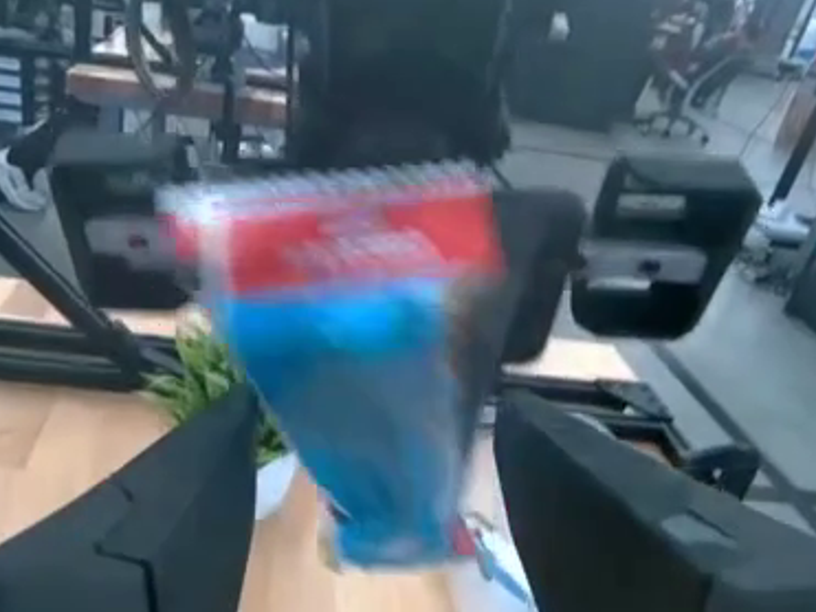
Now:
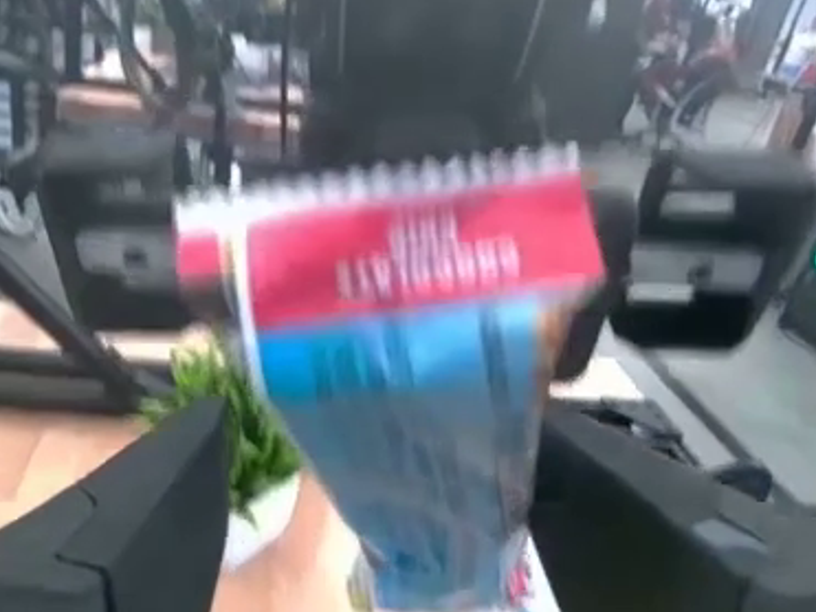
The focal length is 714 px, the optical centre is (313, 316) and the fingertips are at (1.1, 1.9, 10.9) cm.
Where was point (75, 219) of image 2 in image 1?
[85, 207]
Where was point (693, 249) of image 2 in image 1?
[643, 246]
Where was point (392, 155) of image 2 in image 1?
[362, 161]
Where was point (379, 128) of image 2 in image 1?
[359, 132]
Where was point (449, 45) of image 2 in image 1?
[423, 60]
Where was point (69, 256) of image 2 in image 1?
[79, 240]
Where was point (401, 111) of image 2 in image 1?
[380, 117]
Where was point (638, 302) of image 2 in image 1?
[601, 292]
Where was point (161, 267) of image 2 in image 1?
[161, 251]
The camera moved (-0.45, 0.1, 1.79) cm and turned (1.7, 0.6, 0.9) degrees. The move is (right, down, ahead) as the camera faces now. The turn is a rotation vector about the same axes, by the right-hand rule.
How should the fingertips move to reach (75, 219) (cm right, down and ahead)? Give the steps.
Match in image 1: (85, 207)
Lens distortion: small
Corrected for the turn = (85, 207) rotated by (-1.7, -0.6, -0.9) degrees = (76, 232)
Disparity in y = 232 - 219 = 13 px
Pixels from centre = 232 - 316 = -84 px
Depth = (focal length · move down - pixels from centre · move ahead) / disparity = (714 · 0.1 - (-84) · 1.79) / 13 = (71.4 - (-150.36)) / 13 = 221.76 / 13 = 17.1 cm
Right of the camera = (x - centre x) · depth / focal length = (75 - 313) · 17.1 / 714 = -5.7 cm
Down from the camera = (y - centre y) · depth / focal length = (219 - 316) · 17.1 / 714 = -2.3 cm
Offset = (right, down, depth) - fingertips = (-5.7, -2.3, 17.1) - (1.1, 1.9, 10.9) = (-6.8, -4.2, 6.2) cm
Between the fingers? no
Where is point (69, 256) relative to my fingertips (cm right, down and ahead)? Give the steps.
Match in image 1: (79, 240)
Lens distortion: small, but the parallax is too slight for a reliable depth
Depth ≈ 18.2 cm
Right of the camera = (x - centre x) · depth / focal length = (69 - 313) · 18.2 / 714 = -6.2 cm
Down from the camera = (y - centre y) · depth / focal length = (256 - 316) · 18.2 / 714 = -1.5 cm
Offset = (right, down, depth) - fingertips = (-6.2, -1.5, 18.2) - (1.1, 1.9, 10.9) = (-7.3, -3.4, 7.3) cm
Between the fingers? no
